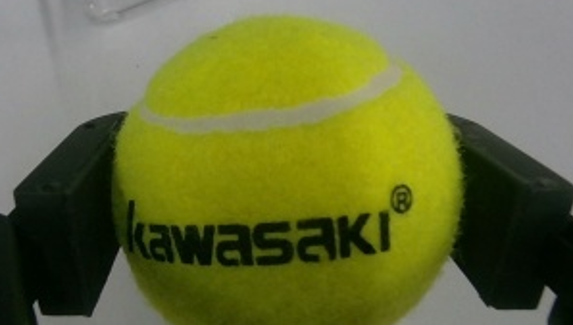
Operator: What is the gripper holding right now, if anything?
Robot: A yellow tennis ball
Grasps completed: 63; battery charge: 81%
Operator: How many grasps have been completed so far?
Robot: 63 grasps
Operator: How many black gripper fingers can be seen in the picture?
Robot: Two
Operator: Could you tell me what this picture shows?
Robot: A bright yellow tennis ball with a white seam and black "kawasaki" lettering sits between two black gripper fingers above a pale surface.
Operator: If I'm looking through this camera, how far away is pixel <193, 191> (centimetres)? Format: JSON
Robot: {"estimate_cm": 6.7}
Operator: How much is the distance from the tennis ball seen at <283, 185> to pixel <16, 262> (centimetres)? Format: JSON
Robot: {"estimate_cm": 4.2}
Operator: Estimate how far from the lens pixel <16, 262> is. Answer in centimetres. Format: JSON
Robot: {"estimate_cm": 6.0}
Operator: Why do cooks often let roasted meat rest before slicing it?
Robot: Resting helps the meat hold on to its juices when it is cut.
